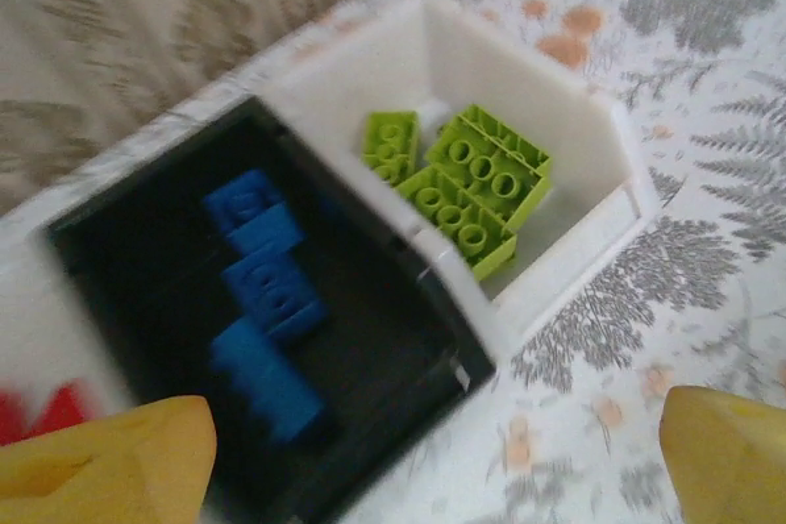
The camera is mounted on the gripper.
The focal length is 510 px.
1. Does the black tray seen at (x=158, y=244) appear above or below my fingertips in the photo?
above
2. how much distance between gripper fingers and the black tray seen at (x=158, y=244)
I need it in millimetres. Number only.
231
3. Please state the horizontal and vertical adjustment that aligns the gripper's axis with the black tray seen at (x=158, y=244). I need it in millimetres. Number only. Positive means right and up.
[-145, -53]
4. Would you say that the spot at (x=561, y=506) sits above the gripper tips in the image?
no
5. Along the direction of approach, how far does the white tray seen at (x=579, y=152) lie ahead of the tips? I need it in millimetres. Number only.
194
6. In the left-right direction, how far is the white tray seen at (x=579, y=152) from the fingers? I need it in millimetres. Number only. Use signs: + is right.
+79
